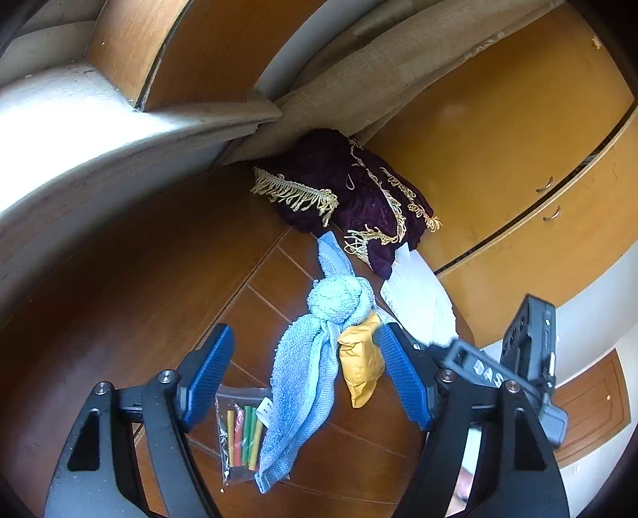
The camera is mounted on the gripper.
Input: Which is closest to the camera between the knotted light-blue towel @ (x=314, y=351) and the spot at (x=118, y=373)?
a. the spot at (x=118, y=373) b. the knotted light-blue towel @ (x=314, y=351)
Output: a
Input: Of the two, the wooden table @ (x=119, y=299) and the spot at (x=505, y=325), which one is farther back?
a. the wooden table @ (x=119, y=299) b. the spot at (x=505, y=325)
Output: b
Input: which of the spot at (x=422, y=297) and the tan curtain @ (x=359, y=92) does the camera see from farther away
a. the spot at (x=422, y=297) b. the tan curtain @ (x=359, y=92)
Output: a
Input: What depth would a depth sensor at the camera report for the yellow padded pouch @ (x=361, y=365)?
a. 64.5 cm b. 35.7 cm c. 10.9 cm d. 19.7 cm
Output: d
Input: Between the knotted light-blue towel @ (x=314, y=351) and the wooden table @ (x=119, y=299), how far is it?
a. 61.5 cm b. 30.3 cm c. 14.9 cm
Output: c
